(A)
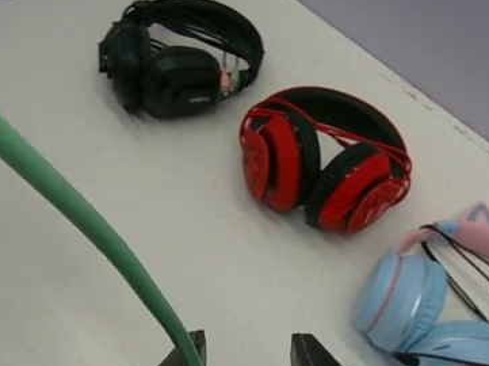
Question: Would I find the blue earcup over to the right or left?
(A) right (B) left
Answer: (A) right

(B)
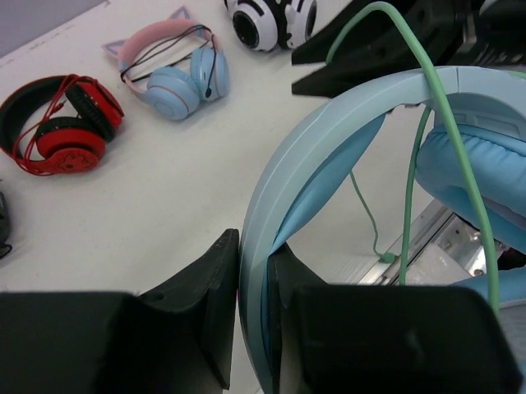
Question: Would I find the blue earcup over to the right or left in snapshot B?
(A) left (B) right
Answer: (A) left

